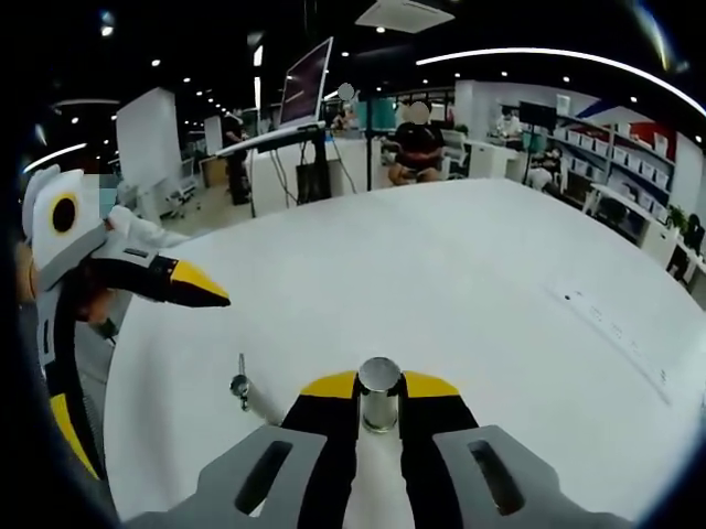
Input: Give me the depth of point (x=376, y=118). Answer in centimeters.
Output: 143.8 cm.
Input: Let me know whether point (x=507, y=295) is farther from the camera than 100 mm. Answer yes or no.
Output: Yes.
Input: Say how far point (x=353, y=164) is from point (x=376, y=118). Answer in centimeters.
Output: 49.3 cm.
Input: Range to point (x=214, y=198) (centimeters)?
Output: 324.0 cm.
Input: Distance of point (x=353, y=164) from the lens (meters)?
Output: 1.848 m.
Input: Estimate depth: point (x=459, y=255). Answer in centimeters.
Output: 31.4 cm.
